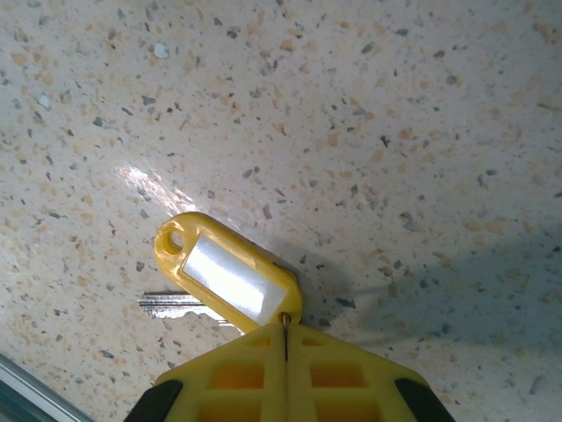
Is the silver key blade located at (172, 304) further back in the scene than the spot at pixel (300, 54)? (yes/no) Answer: Yes
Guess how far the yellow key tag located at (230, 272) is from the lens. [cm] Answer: Depth: 9.9 cm.
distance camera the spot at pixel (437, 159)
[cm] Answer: Roughly 8.4 cm.
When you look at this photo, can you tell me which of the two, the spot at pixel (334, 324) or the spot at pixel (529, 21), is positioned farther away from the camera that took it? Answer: Probably the spot at pixel (334, 324).
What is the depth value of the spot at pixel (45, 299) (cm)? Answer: It's about 11.9 cm away.
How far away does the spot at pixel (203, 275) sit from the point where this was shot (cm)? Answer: Looks like 10.2 cm.
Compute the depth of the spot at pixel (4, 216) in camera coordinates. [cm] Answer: I'd say 11.5 cm.
